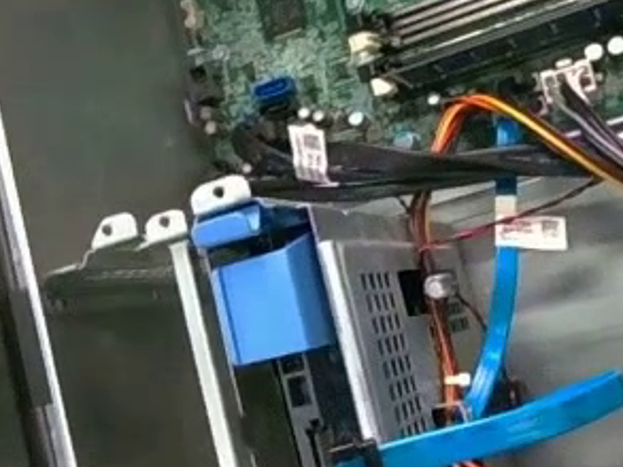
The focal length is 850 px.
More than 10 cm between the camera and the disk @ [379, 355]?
yes
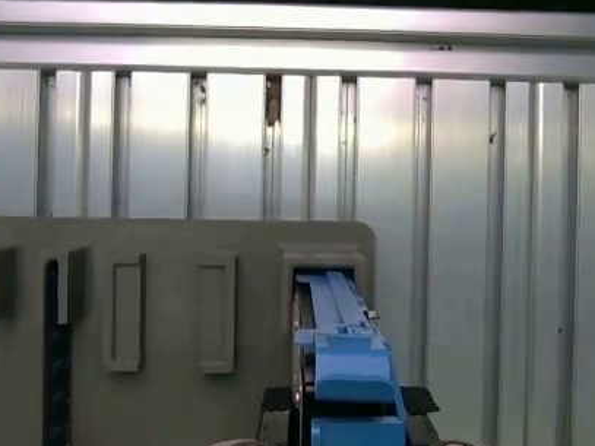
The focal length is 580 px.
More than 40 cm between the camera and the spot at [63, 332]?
no
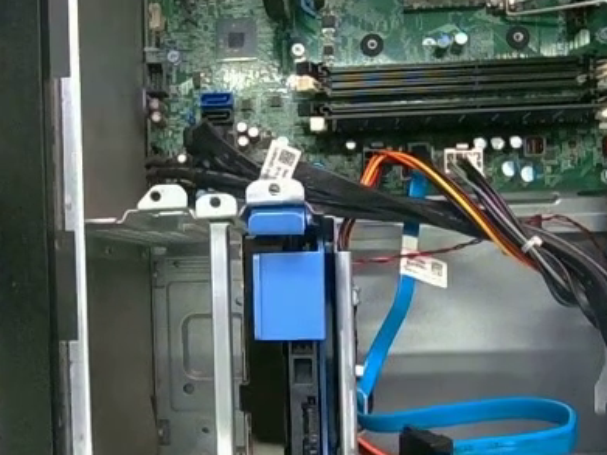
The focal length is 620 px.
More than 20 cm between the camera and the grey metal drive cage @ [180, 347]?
yes
